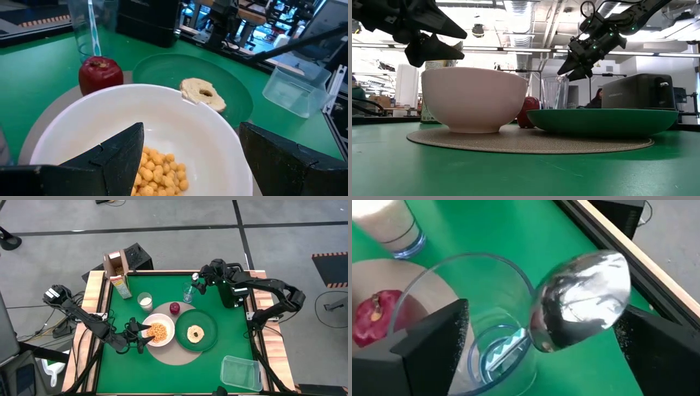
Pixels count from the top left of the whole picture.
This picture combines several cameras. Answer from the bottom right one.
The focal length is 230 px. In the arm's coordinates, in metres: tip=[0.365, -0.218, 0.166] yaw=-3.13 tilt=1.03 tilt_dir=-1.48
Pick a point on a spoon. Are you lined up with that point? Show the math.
Spoon: pixel (578, 301)
Going straight down, the gripper lands at: (552, 387)
Gap right in the picture ≈ 0.015 m
Gap up in the picture ≈ -0.005 m (measured in the arm's xy plane; from this camera angle, the point appears above the landing spot)
Picture right, in the arm's axes = (cos(yaw), sin(yaw)) = (cos(-3.13), sin(-3.13)) = (-1.000, -0.012)
Picture up, in the arm's axes = (-sin(yaw), cos(yaw)) = (0.012, -1.000)
Move = gap right × picture right + gap up × picture up = 0.015 × (-1.000, -0.012) + (-0.005) × (0.012, -1.000) = (-0.015, 0.005) m
New position = tip + move = (0.365, -0.218) + (-0.015, 0.005) = (0.350, -0.213) m
Distance to move = √((-0.015)² + 0.005²) = 0.016 m
Lined up (within 0.02 m)? 0.016 < 0.02, so yes
